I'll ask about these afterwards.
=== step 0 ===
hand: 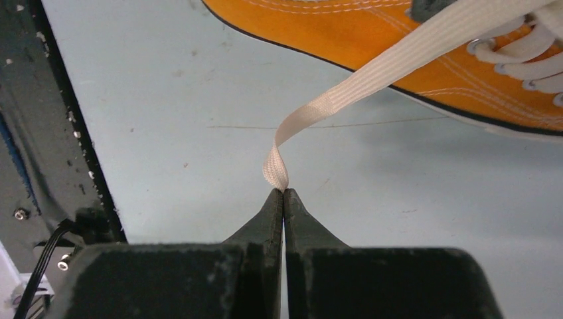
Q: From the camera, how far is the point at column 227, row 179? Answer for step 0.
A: 21.3cm.
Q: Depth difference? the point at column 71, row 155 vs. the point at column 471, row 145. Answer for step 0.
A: 4.0cm.
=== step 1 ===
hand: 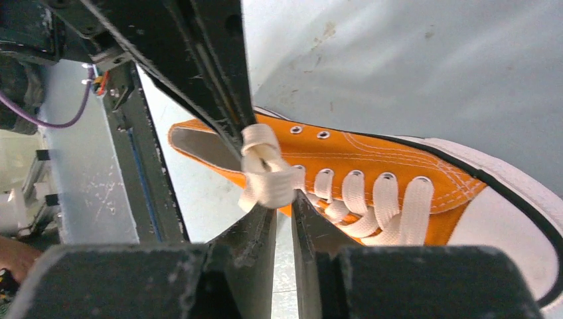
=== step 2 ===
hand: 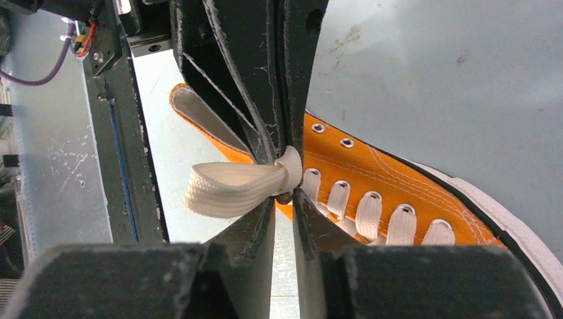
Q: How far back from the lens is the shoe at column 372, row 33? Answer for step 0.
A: 11.8cm.
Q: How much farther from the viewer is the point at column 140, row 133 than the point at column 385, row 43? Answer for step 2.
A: 16.8cm.
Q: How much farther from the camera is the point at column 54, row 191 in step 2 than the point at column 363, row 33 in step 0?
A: 40.5cm.
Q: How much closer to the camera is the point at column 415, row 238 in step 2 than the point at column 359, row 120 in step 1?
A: 6.9cm.
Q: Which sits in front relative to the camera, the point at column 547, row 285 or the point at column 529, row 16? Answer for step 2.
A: The point at column 547, row 285.
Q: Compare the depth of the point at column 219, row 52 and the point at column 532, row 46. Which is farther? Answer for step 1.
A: The point at column 532, row 46.
